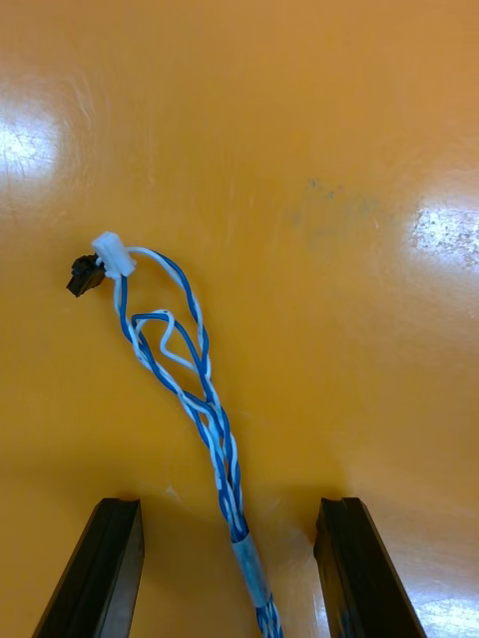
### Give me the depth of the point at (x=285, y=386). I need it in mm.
98 mm from the camera.

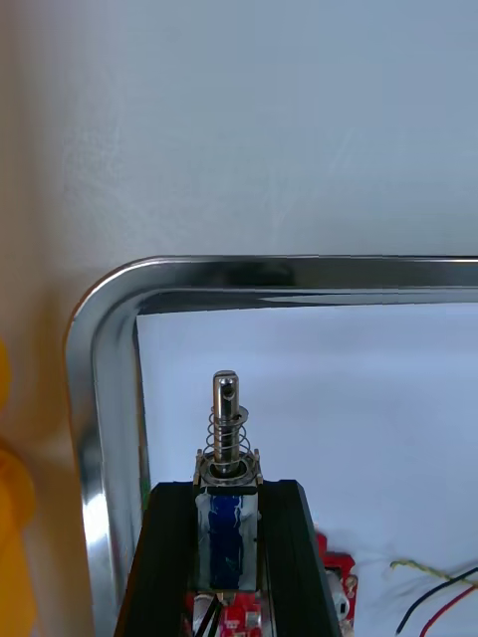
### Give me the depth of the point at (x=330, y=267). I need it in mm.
137 mm from the camera.

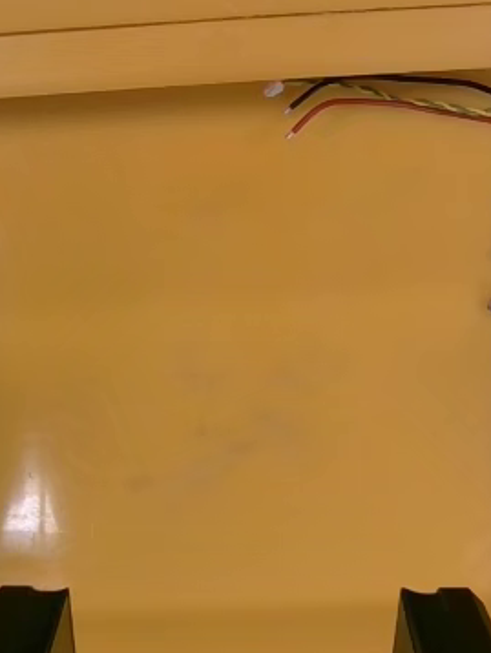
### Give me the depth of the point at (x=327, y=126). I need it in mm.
243 mm from the camera.

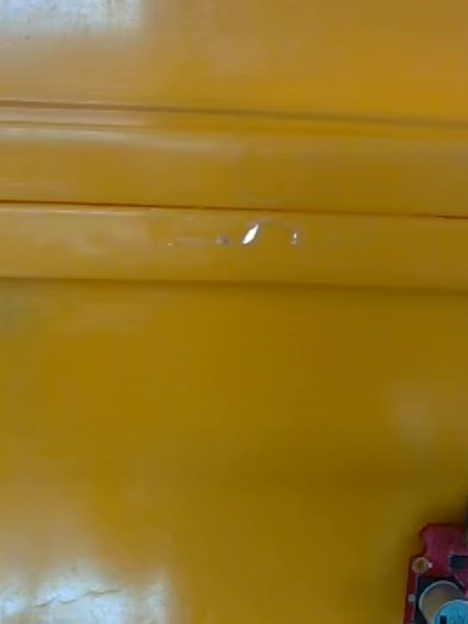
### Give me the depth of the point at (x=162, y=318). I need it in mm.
213 mm from the camera.

